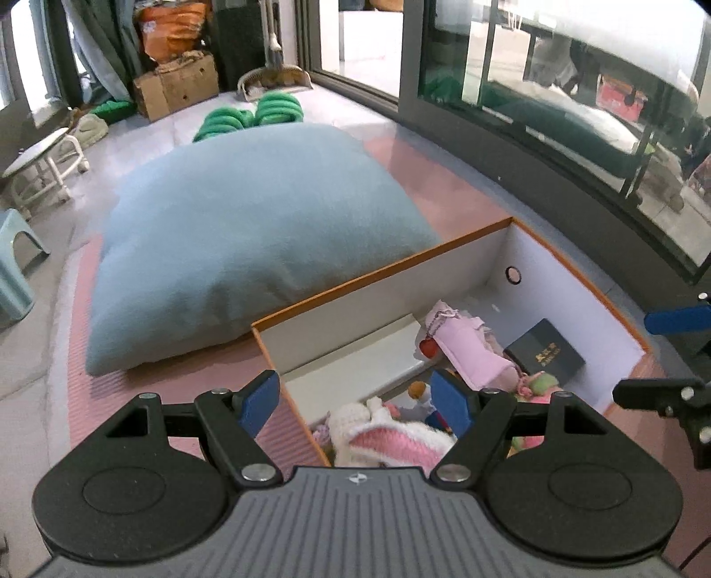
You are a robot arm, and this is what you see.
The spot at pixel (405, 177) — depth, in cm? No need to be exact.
Approximately 57 cm
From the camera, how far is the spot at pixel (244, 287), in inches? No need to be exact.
Approximately 11 in
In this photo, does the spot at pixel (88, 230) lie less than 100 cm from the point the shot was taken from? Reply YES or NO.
YES
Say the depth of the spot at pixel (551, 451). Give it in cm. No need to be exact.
Approximately 6 cm
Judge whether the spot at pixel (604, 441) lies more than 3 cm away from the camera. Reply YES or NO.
YES
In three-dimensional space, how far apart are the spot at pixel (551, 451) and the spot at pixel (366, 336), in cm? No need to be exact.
Approximately 26 cm
